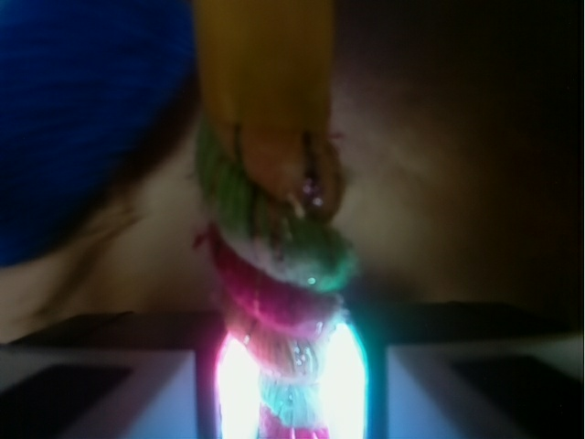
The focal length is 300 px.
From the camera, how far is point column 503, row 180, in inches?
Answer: 3.7 in.
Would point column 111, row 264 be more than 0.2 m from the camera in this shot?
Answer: No.
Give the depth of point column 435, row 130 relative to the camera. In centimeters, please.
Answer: 9.5 cm.
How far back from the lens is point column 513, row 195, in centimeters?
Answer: 9.3 cm.
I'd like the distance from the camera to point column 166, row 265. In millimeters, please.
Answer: 102 mm.
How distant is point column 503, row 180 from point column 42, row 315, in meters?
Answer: 0.161 m.
